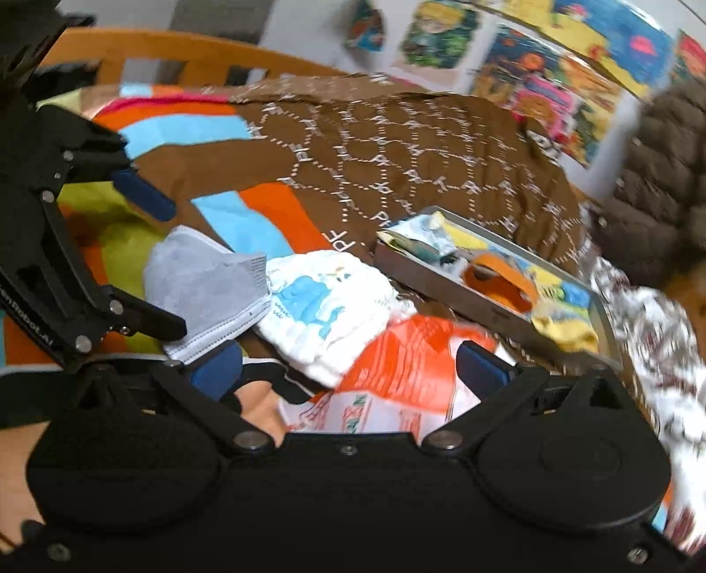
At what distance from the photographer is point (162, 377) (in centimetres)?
7.9

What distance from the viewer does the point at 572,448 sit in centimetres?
5.1

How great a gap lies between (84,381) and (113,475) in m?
0.045

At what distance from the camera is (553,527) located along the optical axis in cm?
3.6

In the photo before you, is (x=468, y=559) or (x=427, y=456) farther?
(x=427, y=456)

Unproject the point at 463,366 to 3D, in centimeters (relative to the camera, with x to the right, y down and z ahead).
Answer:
(4.0, 2.9, 12.3)

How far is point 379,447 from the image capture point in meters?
0.063

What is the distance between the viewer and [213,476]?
0.157ft

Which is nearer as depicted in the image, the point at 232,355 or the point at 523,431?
the point at 523,431

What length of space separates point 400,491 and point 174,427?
1.85 inches

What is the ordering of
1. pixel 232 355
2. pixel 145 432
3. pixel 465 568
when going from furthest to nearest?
pixel 232 355 → pixel 145 432 → pixel 465 568

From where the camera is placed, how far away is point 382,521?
44 millimetres

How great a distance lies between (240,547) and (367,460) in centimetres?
3.1

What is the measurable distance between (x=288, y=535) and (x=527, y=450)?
4.6 cm

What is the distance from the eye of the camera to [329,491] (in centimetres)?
5.0

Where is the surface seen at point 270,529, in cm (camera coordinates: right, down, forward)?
(-1.4, 3.7, 4.1)

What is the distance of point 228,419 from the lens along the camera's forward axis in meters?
0.068
